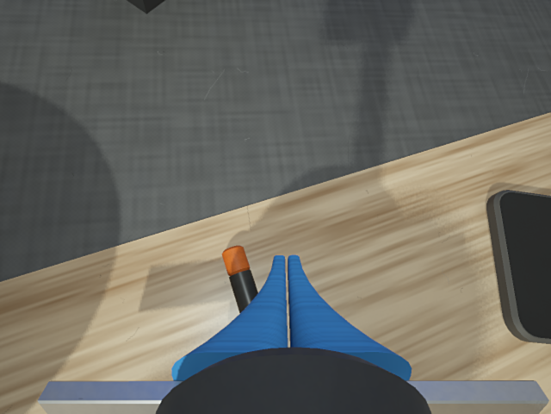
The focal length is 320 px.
Looking at this photo, what's the depth of the point at (249, 41) (centimeters)?
about 18.6 cm
Looking at this photo, what's the depth of the point at (11, 145) (centimeters)?
about 14.8 cm
Looking at this photo, what's the depth of the point at (314, 88) (centimeters)?
about 18.0 cm
